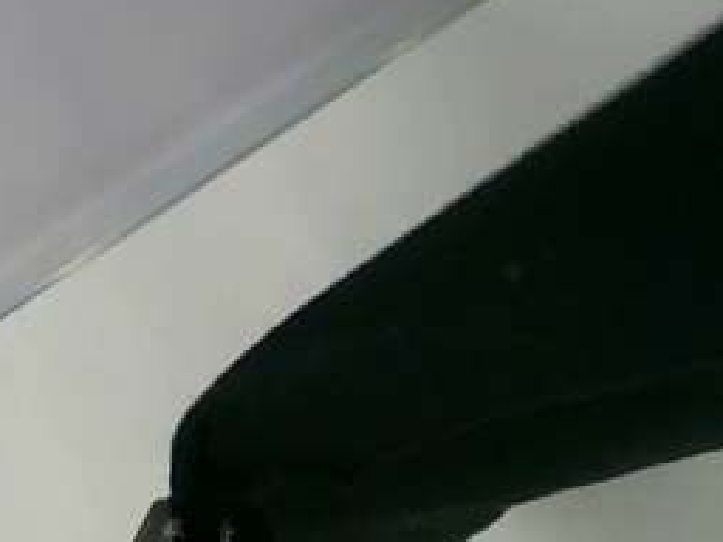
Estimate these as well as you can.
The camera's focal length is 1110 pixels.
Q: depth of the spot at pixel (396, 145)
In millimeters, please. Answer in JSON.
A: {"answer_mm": 652}
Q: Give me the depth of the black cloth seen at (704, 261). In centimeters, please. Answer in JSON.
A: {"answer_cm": 20}
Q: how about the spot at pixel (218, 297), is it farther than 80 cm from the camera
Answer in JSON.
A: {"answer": false}
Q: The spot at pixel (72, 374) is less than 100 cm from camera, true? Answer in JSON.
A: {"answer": true}
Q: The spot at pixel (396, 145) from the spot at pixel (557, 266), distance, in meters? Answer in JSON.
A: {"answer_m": 0.46}
